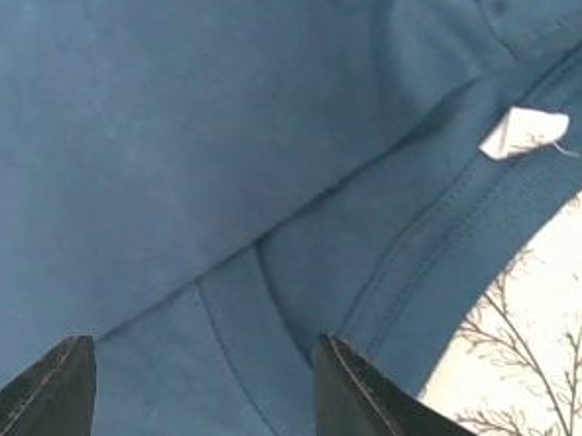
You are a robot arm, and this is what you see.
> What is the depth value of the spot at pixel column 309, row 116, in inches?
7.9
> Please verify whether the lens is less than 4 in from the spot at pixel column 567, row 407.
no
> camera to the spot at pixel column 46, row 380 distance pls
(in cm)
11.2
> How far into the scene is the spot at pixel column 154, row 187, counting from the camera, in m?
0.206
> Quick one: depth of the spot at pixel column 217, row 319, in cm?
21.1
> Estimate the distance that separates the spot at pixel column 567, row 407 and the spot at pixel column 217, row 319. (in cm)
10.1
